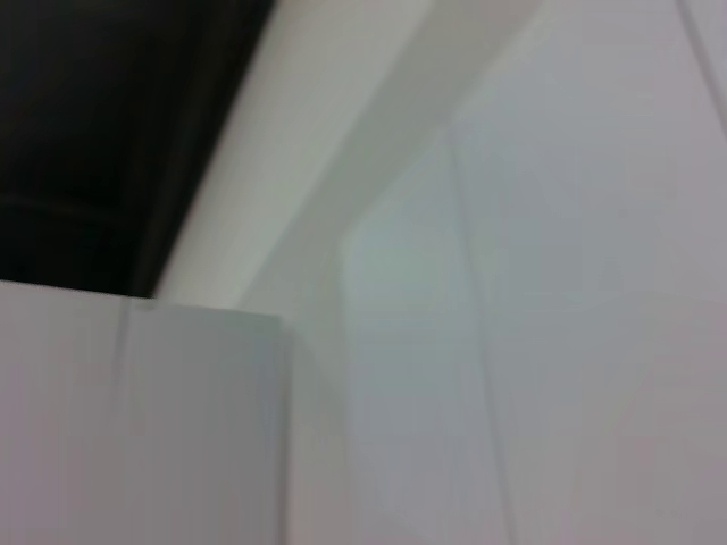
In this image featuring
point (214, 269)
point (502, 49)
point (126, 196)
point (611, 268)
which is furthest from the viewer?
point (126, 196)

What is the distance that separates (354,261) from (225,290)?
1056 mm

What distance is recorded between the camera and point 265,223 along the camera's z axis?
191.8cm

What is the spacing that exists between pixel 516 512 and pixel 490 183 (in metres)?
0.401

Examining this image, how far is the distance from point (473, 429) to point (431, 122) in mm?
490

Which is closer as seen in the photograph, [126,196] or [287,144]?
[287,144]

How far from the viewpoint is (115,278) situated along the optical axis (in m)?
4.618

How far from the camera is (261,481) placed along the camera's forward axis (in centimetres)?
146.5

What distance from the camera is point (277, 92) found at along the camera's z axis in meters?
2.040

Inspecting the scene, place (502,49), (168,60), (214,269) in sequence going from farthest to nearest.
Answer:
(168,60), (214,269), (502,49)

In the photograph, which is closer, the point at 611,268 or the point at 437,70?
the point at 611,268

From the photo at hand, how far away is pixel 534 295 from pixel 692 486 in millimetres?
272

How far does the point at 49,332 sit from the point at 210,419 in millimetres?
387

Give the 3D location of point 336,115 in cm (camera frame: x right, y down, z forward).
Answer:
(-7.4, -34.7, 149.7)

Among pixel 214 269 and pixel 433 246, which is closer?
pixel 433 246

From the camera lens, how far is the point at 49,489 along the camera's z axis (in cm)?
133.6

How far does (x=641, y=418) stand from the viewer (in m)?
0.601

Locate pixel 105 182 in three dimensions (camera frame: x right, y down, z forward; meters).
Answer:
(-1.533, -0.534, 3.996)

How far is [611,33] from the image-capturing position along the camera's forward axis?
0.718 meters

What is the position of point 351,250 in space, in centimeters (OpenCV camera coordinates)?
(-3.7, -4.6, 129.5)

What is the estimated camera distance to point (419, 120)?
1.107 m

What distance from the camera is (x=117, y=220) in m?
4.260

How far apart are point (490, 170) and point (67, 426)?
1019 mm
